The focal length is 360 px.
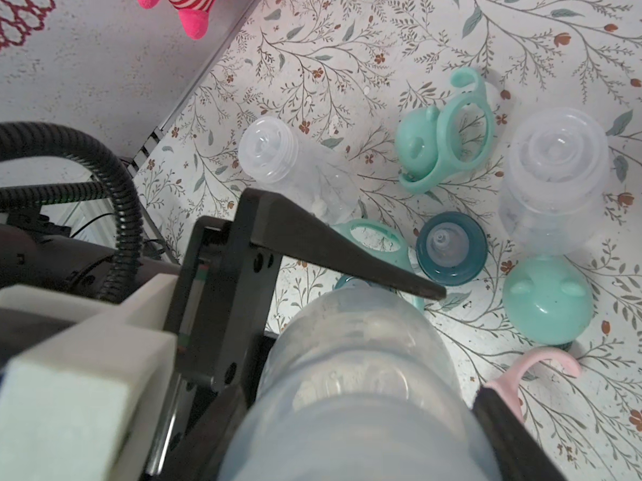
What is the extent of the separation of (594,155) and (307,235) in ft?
0.55

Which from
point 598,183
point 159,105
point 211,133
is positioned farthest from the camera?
point 159,105

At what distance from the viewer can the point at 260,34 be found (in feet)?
1.82

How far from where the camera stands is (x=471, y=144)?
36.0 cm

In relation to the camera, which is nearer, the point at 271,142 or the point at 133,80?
the point at 271,142

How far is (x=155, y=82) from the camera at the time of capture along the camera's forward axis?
0.66m

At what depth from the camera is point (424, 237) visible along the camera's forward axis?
1.136 feet

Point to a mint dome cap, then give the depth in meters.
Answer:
(545,299), 0.259 meters

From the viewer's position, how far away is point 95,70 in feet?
1.95

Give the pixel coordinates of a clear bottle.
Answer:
(351, 363)

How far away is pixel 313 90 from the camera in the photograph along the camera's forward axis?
480 millimetres

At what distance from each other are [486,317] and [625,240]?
13.0cm

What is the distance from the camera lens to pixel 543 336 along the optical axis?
27.1 cm

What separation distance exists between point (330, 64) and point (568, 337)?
401 mm

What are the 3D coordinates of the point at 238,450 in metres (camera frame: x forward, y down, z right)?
(0.081, 0.040, -0.016)

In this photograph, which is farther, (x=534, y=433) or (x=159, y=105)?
(x=159, y=105)

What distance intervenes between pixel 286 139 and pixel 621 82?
1.032 ft

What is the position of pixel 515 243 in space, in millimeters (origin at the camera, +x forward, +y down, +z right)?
(322, 3, 183)

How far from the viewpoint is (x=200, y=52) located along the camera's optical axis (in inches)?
24.97
